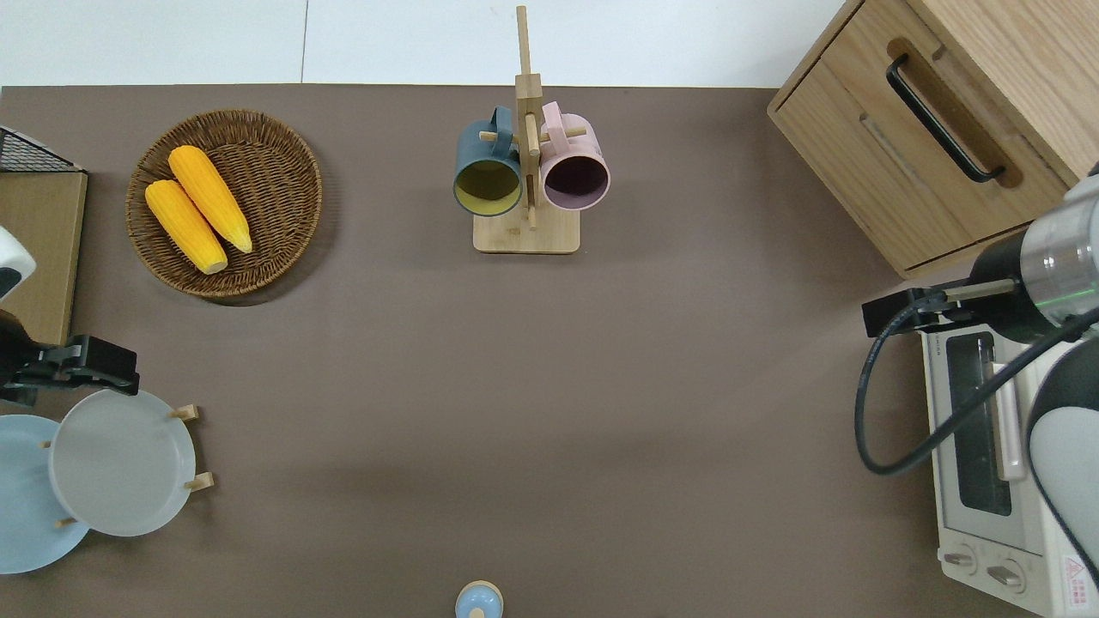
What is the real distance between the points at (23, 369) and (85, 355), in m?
0.040
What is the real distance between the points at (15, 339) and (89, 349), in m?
0.045
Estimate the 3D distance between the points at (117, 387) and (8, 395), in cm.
9.1
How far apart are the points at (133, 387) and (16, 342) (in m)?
0.114
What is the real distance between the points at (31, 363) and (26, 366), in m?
0.006
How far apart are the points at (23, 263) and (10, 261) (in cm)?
0.7
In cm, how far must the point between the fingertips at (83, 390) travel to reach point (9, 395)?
5.1
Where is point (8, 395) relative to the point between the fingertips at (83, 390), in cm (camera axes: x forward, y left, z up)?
-3.2, 4.1, 0.0
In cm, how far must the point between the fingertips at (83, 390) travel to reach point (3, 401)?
5.4
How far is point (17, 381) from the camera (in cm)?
45.6
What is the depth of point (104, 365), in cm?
47.5
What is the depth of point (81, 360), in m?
0.457
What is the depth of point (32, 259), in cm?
39.8
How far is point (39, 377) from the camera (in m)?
0.466
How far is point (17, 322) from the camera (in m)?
0.443
